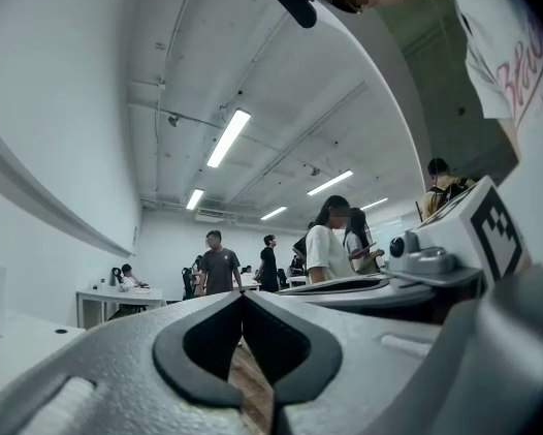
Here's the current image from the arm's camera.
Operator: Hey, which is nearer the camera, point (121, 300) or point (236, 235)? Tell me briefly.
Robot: Closer: point (121, 300)
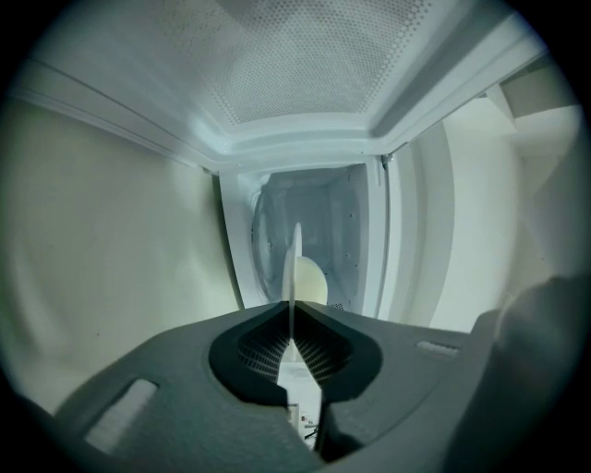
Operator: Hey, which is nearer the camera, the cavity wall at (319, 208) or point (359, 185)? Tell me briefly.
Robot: Closer: point (359, 185)
